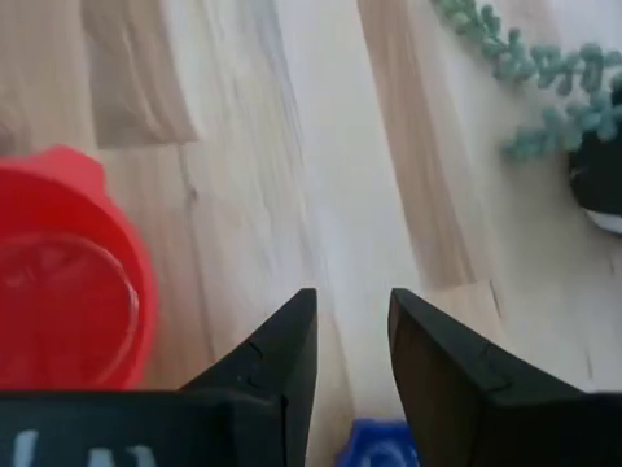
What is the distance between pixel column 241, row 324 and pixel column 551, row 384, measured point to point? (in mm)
Roughly 133 mm
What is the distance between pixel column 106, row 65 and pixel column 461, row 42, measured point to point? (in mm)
Roughly 184 mm
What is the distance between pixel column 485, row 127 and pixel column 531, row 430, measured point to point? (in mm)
Roughly 208 mm
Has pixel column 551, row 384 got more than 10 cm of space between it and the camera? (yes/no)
No
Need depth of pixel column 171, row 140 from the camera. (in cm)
Roughly 18 cm
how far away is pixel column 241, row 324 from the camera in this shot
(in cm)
Roughly 18 cm
